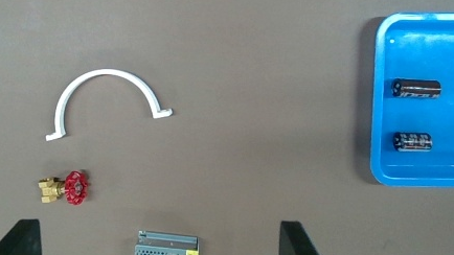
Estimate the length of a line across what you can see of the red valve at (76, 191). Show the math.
Physical size ≈ 4.9 cm
Endpoints: (76, 171), (76, 204)
Apparent size = 204 − 171 = 33 px
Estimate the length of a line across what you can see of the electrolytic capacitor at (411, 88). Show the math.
Physical size ≈ 6.8 cm
Endpoints: (392, 88), (440, 88)
Apparent size = 440 − 392 = 48 px
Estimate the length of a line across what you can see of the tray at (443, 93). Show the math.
Physical size ≈ 25.8 cm
Endpoints: (443, 14), (443, 185)
Apparent size = 185 − 14 = 171 px
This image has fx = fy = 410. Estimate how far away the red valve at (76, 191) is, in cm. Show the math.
Distance = focal length × physical size / apparent size = 410 × 4.9 / 33 = 60.9 cm
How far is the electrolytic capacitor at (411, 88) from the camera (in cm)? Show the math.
Distance = focal length × physical size / apparent size = 410 × 6.8 / 48 = 58.1 cm
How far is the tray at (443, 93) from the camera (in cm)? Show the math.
Distance = focal length × physical size / apparent size = 410 × 25.8 / 171 = 61.9 cm
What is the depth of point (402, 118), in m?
0.64
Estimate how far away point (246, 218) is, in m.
0.65
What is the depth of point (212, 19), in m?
0.63
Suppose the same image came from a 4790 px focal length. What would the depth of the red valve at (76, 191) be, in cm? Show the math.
Distance = focal length × physical size / apparent size = 4790 × 4.9 / 33 = 711.2 cm
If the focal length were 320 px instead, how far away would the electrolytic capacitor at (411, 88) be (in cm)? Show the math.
Distance = focal length × physical size / apparent size = 320 × 6.8 / 48 = 45.3 cm
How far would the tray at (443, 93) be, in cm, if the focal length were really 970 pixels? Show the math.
Distance = focal length × physical size / apparent size = 970 × 25.8 / 171 = 146.4 cm
